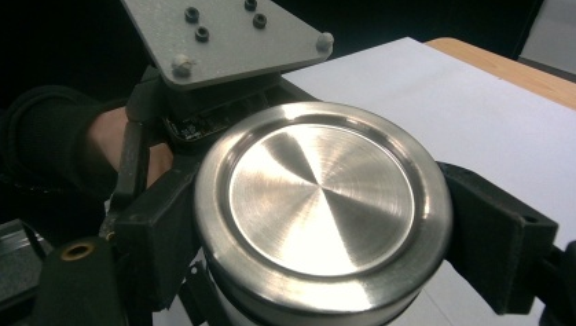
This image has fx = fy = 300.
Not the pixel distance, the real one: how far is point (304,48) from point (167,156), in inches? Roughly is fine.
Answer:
roughly 3 in
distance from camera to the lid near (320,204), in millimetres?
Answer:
Approximately 76 mm.
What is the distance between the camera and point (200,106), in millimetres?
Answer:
Approximately 121 mm.
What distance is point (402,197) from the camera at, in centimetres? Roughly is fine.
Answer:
I'd estimate 8 cm.
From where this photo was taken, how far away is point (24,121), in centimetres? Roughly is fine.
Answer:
21 cm, roughly.
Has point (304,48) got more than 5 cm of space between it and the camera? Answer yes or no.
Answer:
yes
